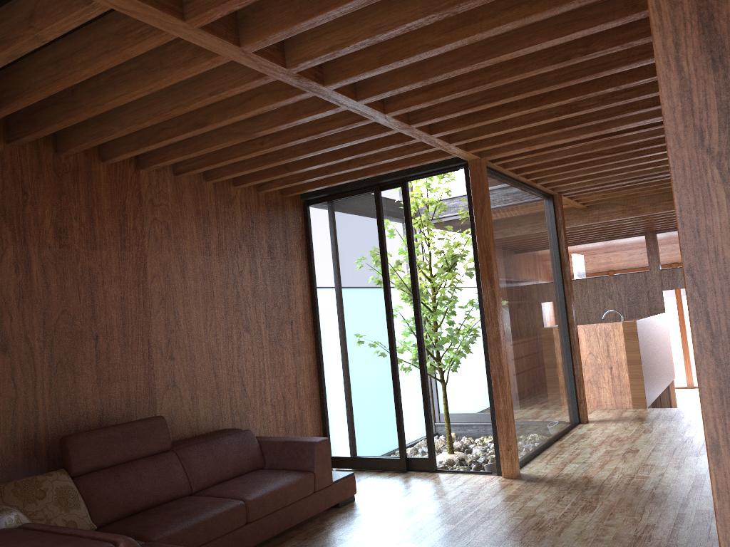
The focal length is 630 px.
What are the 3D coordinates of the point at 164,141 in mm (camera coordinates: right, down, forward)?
(-1174, -756, 3516)

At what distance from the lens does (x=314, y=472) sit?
3928 mm

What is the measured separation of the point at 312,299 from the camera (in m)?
5.39

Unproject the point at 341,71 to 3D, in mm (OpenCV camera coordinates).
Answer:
(-157, -942, 2895)

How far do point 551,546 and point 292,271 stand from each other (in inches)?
117

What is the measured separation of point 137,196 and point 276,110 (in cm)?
117

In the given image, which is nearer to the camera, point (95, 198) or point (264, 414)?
point (95, 198)

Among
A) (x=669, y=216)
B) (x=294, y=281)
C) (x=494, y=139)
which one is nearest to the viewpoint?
(x=494, y=139)

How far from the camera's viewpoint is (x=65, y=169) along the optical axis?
3.59 m

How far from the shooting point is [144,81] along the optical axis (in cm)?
276

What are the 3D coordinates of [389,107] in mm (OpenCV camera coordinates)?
(77, -917, 3407)

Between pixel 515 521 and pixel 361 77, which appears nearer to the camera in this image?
pixel 361 77

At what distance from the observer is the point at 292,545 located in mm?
3493

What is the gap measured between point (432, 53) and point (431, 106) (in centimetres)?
91

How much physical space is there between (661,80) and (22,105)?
301 cm

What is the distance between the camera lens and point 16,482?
291cm

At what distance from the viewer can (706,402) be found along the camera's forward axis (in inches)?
18.1

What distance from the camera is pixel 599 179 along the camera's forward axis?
19.7ft

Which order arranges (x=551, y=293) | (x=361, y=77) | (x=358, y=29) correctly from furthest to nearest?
(x=551, y=293), (x=361, y=77), (x=358, y=29)

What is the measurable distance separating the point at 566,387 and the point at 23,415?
4.62 metres

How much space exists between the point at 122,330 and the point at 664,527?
125 inches

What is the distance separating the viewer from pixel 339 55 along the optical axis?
8.59 feet

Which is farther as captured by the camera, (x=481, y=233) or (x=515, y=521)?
(x=481, y=233)
